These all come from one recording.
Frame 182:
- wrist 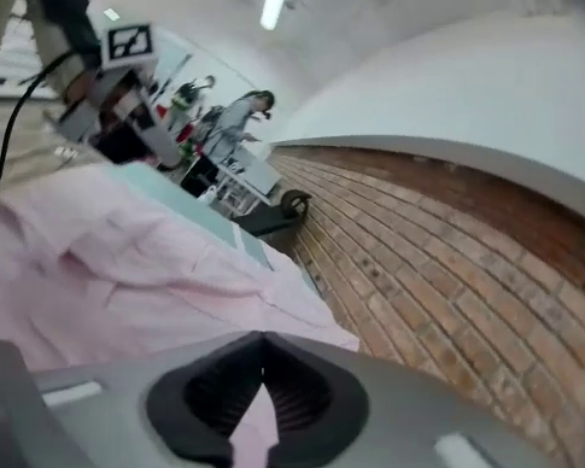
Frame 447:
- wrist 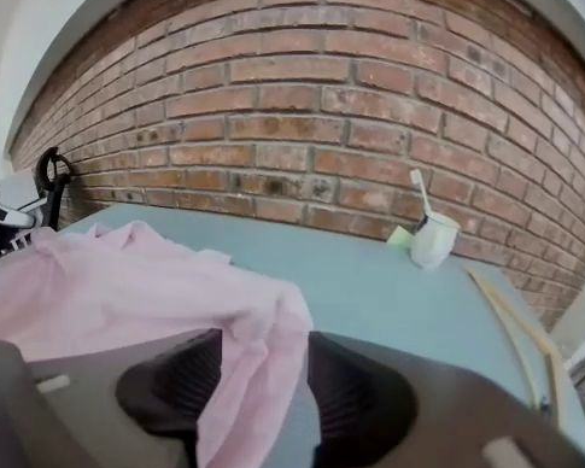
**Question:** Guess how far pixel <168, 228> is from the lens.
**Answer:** 13.7 inches.

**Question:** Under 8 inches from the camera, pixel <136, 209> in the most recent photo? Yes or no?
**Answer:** No.

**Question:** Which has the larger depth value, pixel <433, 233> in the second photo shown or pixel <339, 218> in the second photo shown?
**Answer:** Pixel <339, 218> in the second photo shown.

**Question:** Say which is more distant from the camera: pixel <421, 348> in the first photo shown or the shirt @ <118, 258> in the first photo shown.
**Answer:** Pixel <421, 348> in the first photo shown.

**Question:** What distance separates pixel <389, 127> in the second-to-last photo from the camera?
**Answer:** 28.4 inches.

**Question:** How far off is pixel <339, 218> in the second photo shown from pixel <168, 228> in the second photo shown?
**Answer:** 14.9 inches.

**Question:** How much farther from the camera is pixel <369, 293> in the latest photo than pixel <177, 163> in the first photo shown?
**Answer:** 1.4 inches.

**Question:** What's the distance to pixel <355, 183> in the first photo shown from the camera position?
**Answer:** 36.1 inches.

